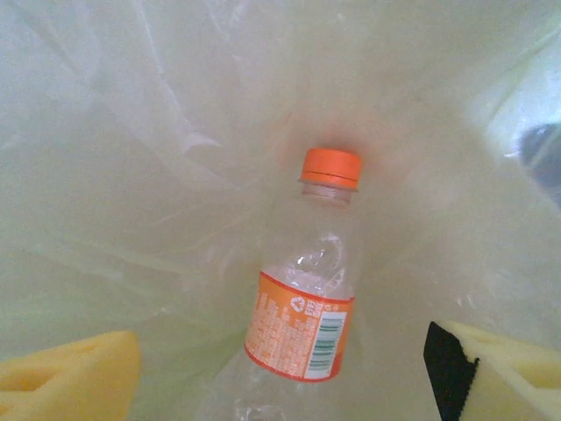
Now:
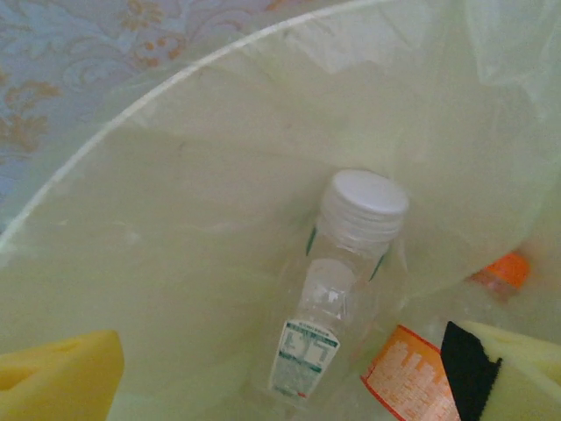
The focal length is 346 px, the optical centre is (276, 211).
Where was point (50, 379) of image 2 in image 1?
on the gripper
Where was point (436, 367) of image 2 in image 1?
[288, 306]
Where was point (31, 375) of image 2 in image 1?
on the gripper
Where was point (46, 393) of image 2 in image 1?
on the gripper
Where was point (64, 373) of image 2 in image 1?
on the gripper
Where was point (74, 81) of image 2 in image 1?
out of view
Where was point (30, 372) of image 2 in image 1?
on the gripper
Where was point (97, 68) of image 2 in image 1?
out of view
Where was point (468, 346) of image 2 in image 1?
on the gripper
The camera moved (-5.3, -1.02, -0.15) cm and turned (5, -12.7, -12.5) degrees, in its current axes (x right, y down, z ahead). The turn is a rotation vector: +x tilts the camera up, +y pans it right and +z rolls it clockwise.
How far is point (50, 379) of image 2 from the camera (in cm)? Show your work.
Match in image 1: it moves with the camera, so can't triangulate
Depth ≈ 6.8 cm
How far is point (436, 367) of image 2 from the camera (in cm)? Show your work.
Match in image 1: (288, 306)
Lens distortion: small
Without the rotation = (288, 306) rotated by (-5, 12.7, 12.5) degrees = (342, 351)
Shift in x = 342 - 436 = -94 px
Pixels from centre = 342 - 276 = 66 px
Depth = (focal length · move right - pixels from centre · move ahead) / shift = (346 · (-5.3) - 66 · (-0.15)) / (-94) = (-1833.8 - (-9.9)) / (-94) = -1823.9 / (-94) = 19.4 cm
